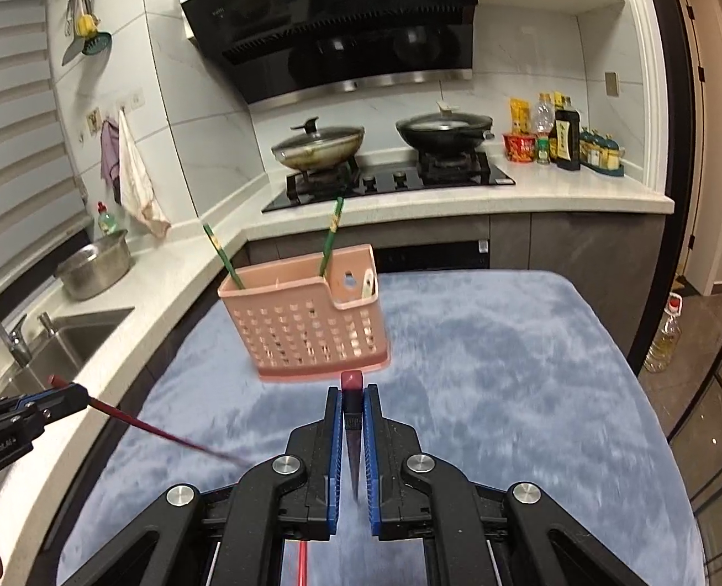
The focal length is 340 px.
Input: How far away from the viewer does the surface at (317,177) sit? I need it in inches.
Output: approximately 44.5 in
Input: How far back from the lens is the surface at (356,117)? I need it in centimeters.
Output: approximately 127.2 cm
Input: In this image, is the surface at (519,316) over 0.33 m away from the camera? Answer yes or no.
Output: yes
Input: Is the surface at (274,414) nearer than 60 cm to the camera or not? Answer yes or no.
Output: yes
